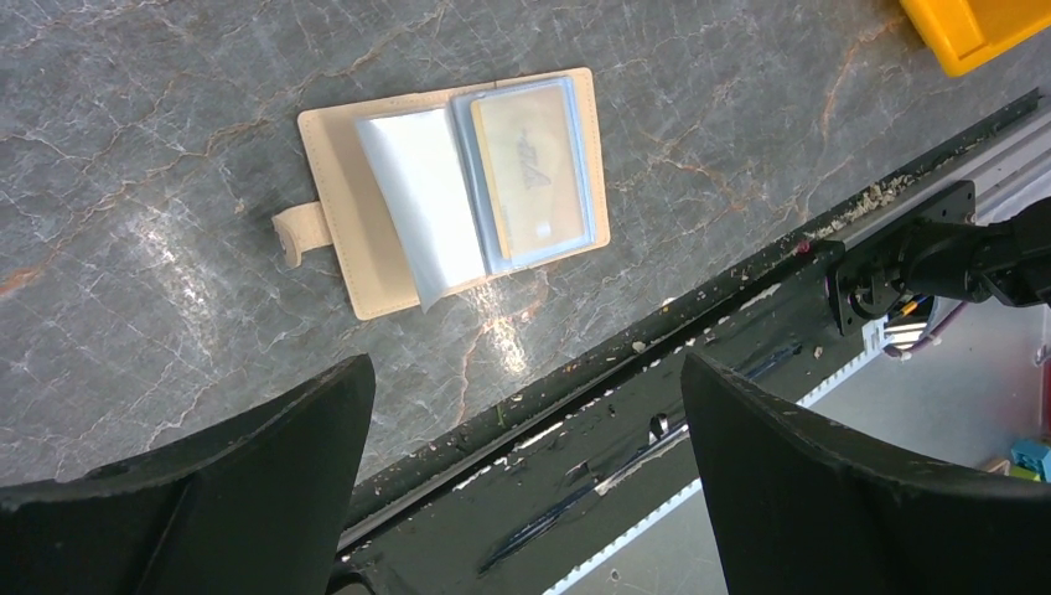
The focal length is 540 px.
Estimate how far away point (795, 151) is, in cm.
39.7
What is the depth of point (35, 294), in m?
0.22
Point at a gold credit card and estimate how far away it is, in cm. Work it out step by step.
Pixel: (519, 118)
Edge pixels: (515, 92), (546, 247)
Size in pixels = √((546 - 515)² + (247 - 92)²) = 158 px
True size ≈ 8.5 cm
Depth = focal length · true size / size in pixels = 540 · 8.5 / 158 = 29.1 cm
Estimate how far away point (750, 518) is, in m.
0.10
